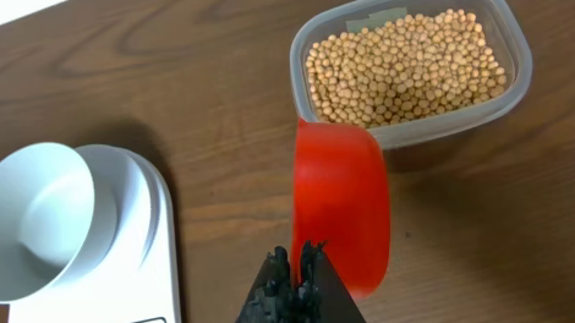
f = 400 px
How far is the spot at (120,39) from me, looking through this camera?
[a] 25cm [b] 45cm
b
Depth of the spot at (56,189) from the viewer?
[a] 53cm [b] 34cm
b
camera distance: the spot at (116,207) less than the spot at (140,47)?
[a] Yes [b] No
a
Distance of the spot at (33,318) relative to the spot at (56,189)?
[a] 2cm [b] 5cm [c] 11cm
c
nearer the camera? the spot at (82,29) or the spot at (348,51)
[a] the spot at (348,51) [b] the spot at (82,29)
a
